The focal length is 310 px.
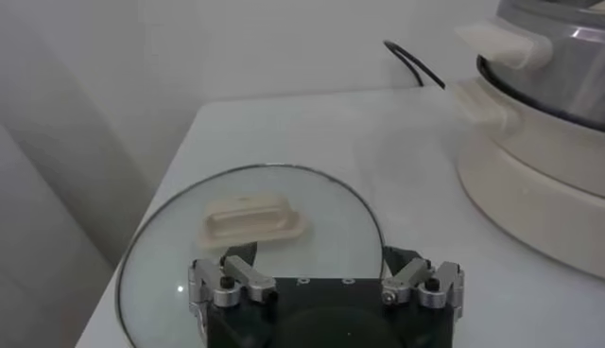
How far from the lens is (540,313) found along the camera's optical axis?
0.28m

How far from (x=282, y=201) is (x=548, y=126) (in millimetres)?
245

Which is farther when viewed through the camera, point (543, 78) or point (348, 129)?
point (348, 129)

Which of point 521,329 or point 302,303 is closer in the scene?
point 302,303

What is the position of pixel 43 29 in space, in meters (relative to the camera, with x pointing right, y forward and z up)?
(-0.445, 0.525, 0.248)

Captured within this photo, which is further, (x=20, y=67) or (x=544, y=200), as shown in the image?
(x=20, y=67)

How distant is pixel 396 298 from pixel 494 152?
0.25 m

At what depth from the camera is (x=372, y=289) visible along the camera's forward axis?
0.16 metres

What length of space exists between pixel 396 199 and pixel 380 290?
0.840 feet

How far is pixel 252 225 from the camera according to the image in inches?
12.64

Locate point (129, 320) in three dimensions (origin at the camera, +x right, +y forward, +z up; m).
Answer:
(-0.165, 0.292, -0.137)

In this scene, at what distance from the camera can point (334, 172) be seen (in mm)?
443

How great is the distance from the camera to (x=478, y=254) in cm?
32.6

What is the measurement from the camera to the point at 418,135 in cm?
50.0

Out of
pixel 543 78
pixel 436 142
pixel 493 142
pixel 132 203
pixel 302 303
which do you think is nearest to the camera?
pixel 302 303

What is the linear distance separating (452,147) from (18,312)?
0.76m

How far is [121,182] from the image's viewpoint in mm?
731

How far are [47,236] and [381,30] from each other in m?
0.74

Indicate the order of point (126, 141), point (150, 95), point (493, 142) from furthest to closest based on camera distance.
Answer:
point (126, 141), point (150, 95), point (493, 142)

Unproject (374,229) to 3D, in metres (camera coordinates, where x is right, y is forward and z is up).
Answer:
(0.080, 0.354, -0.061)

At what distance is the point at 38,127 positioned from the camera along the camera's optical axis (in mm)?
628

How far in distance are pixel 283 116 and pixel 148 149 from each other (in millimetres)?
327

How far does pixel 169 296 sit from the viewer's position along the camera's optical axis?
0.31m
